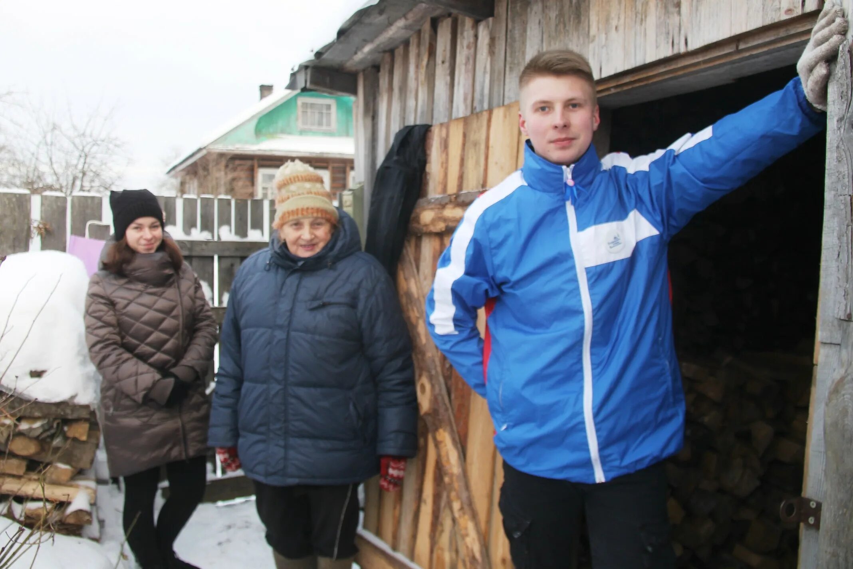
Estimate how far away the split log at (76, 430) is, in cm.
332.4
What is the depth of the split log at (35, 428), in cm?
322.3
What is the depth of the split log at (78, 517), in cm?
322.5
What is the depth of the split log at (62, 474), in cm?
332.6
